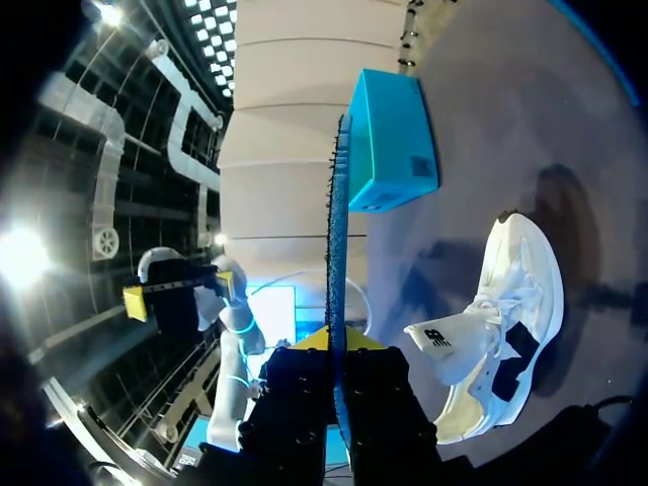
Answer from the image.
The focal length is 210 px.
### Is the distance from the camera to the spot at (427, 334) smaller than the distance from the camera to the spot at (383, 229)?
yes

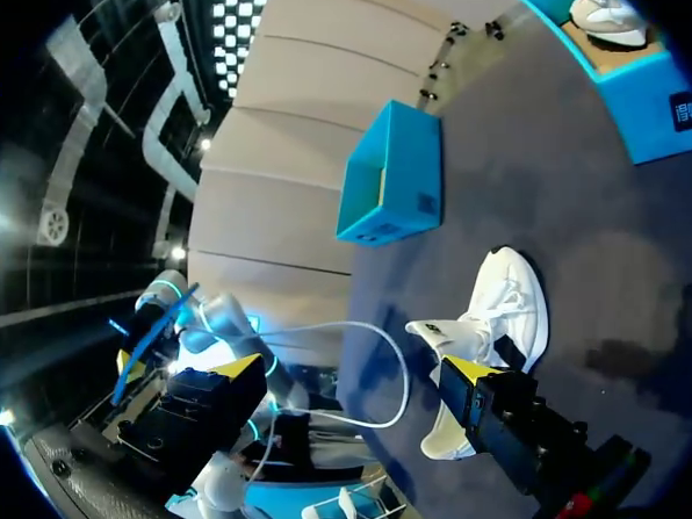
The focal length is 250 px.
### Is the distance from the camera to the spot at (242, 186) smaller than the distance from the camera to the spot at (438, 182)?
no

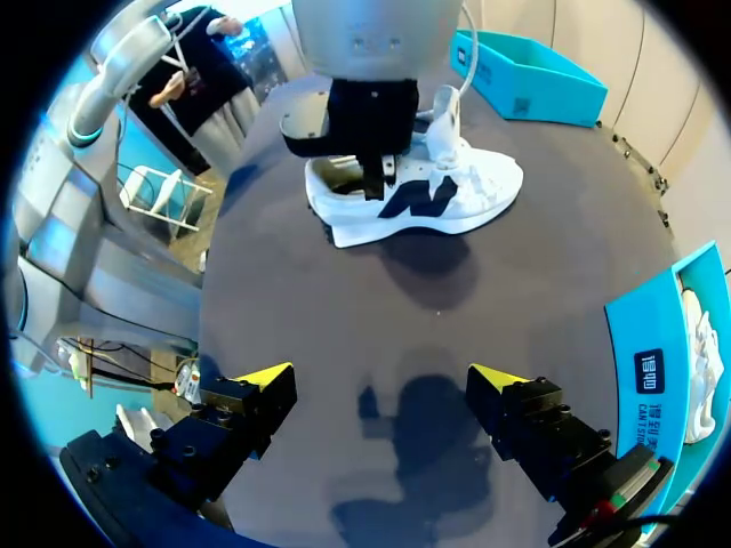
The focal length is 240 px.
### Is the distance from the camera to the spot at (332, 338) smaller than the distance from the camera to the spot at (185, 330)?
yes

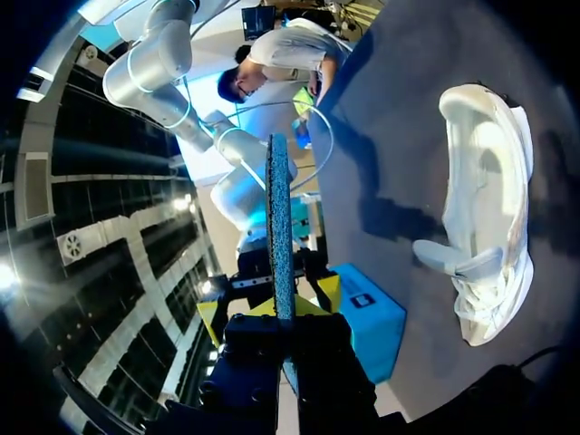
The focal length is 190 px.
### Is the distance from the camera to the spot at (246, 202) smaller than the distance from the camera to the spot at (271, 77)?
yes

